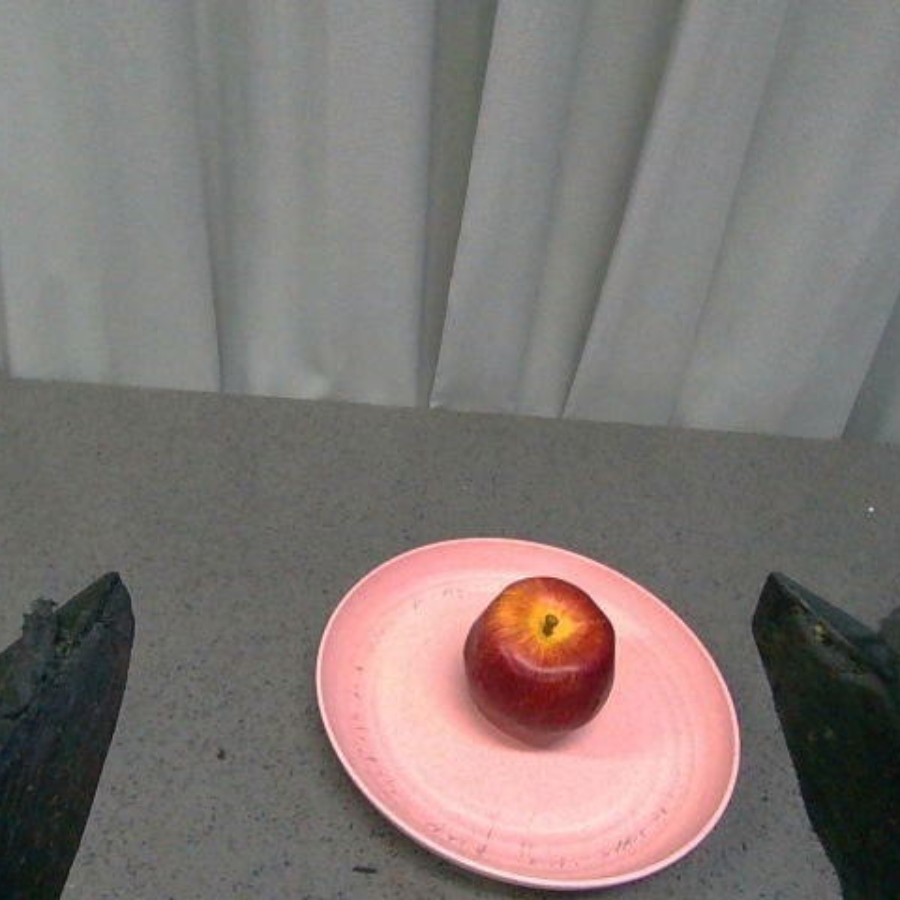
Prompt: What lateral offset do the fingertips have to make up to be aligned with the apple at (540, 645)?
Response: 77 millimetres right

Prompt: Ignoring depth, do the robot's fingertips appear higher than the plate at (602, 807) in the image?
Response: yes

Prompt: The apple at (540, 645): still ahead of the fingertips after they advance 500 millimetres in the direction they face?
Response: no

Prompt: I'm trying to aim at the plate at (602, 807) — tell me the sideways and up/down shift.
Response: 110 millimetres right, then 273 millimetres down

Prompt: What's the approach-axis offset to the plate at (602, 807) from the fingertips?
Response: 159 millimetres

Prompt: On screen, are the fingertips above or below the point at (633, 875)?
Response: above

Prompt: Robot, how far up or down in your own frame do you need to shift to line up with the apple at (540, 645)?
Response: 198 millimetres down

